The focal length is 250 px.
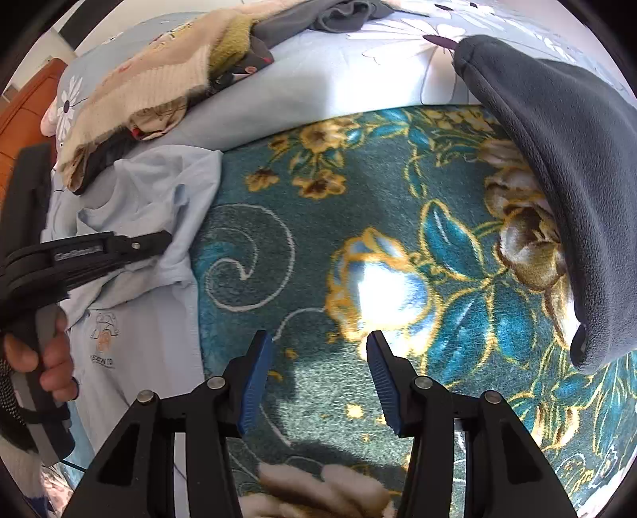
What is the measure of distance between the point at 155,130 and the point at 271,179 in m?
0.17

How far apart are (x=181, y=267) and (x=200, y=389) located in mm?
139

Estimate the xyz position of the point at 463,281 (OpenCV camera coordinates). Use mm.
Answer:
(93, 6, 138)

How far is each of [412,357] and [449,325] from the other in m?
0.03

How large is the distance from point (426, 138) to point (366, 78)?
0.258 feet

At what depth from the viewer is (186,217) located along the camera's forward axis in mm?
189

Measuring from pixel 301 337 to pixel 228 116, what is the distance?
0.706ft

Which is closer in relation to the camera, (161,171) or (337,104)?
(337,104)

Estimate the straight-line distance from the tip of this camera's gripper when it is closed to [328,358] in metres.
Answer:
0.03

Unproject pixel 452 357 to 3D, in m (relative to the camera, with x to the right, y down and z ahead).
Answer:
(0.081, 0.051, 0.126)

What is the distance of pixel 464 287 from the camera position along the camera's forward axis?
13.7cm

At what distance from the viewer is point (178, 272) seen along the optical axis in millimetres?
179

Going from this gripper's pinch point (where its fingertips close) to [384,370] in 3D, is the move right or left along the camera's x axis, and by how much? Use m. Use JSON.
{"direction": "right", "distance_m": 0.025}

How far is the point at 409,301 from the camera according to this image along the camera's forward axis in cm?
14.4

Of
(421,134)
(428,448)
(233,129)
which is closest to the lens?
(428,448)

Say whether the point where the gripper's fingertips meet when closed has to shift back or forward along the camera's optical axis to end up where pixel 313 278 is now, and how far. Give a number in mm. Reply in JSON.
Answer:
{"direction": "forward", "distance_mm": 36}

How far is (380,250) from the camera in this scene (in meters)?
0.16

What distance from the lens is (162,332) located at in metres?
0.18

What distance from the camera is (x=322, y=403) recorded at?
13.9cm

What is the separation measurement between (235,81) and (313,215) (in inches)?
7.57

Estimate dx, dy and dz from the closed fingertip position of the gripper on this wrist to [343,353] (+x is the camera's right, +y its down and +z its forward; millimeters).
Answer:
(15, 13, 16)

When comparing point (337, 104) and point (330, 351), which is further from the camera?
point (337, 104)

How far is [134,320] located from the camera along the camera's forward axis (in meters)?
0.20

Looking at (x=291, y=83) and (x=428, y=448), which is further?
(x=291, y=83)

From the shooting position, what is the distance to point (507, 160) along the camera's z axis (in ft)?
0.49

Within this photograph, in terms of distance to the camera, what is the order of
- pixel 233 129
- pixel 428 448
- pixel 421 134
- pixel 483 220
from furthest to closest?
pixel 233 129
pixel 421 134
pixel 483 220
pixel 428 448

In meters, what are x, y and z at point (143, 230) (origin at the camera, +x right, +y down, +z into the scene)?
(-0.186, -0.045, 0.210)
